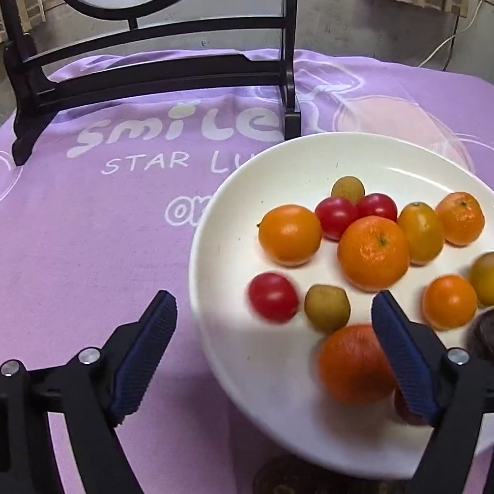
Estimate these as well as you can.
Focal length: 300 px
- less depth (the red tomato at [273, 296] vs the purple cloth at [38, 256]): the red tomato
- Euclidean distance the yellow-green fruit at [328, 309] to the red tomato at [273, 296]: 0.03 meters
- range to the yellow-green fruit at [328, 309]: 0.15 meters
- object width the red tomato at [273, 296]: 0.03 meters
